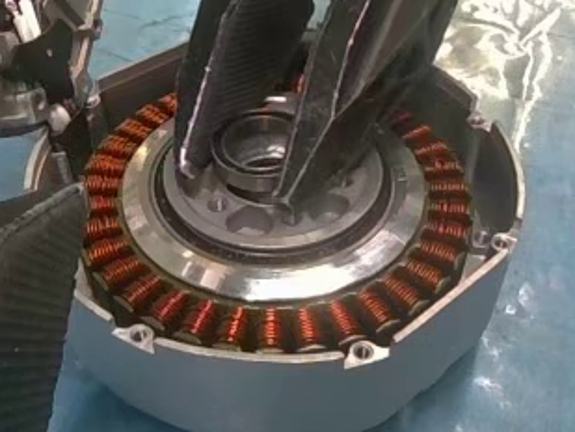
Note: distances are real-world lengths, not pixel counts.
The distance from point (540, 58) to point (183, 73) is 13 cm.
Between point (520, 30) and point (540, 311), the one closer to the camera is point (540, 311).
How much farther point (540, 58) is than point (200, 341) from the camera: 11 cm.
Between point (8, 97) and point (540, 311), the distance is 12 cm.
The distance from the camera to point (8, 97) comes out to 13 cm.
The depth of point (134, 200) is 14 cm.
